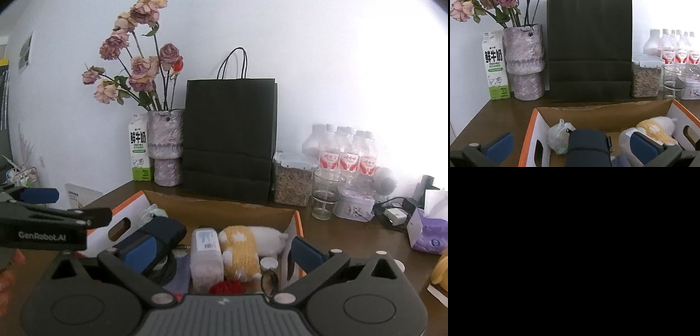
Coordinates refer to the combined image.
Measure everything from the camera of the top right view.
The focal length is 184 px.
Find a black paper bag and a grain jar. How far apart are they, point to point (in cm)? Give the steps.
Black paper bag: pixel (589, 46), depth ≈ 52.3 cm
Grain jar: pixel (645, 77), depth ≈ 54.9 cm
Offset in the image plane ≈ 20.4 cm
Depth offset = 54.9 - 52.3 = 2.6 cm
Distance = √(offset in the image plane² + depth offset²) = √(20.4² + 2.6²) = 20.6 cm
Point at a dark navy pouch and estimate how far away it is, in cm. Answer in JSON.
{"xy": [588, 154], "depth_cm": 26.4}
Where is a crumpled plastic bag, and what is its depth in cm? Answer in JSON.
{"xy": [560, 135], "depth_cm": 32.6}
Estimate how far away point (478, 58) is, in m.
0.661
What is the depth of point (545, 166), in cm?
29.5
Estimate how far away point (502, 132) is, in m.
0.428
